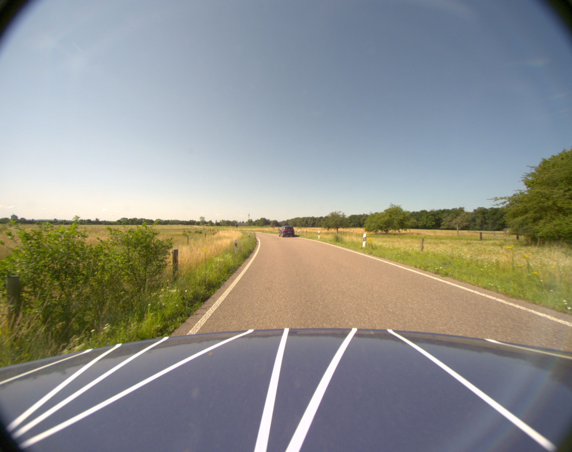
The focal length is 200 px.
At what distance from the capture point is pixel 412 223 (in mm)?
47300

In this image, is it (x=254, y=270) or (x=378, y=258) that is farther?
(x=378, y=258)

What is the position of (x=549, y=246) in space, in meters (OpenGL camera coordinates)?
(26.06, -1.82, -19.97)

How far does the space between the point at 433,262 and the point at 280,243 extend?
12889 mm

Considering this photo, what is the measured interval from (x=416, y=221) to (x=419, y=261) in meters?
48.0

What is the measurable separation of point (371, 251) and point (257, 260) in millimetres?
6084

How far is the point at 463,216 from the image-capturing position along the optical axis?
42.3 meters

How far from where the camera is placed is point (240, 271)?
772 centimetres

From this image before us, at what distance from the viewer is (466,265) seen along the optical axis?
7.43 meters

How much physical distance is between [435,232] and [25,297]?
200ft

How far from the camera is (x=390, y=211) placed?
160ft

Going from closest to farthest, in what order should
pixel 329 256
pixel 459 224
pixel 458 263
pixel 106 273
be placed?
pixel 106 273
pixel 458 263
pixel 329 256
pixel 459 224

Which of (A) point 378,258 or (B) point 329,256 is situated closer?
(A) point 378,258

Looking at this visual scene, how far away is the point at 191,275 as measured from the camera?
21.3ft

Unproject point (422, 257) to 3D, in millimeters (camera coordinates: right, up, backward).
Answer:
(6098, -1340, -9076)

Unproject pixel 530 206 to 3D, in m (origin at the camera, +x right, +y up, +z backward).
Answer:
(25.32, 2.22, -20.92)

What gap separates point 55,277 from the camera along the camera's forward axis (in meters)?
3.41

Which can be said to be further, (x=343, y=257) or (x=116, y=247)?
(x=343, y=257)

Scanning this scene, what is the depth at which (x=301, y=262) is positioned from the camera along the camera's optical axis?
9004 millimetres

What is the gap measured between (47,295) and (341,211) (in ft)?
199

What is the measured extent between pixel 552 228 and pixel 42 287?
30.4 m

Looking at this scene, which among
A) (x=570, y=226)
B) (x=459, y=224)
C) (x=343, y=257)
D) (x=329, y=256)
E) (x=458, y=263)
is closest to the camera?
(x=458, y=263)

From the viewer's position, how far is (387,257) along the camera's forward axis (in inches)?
355
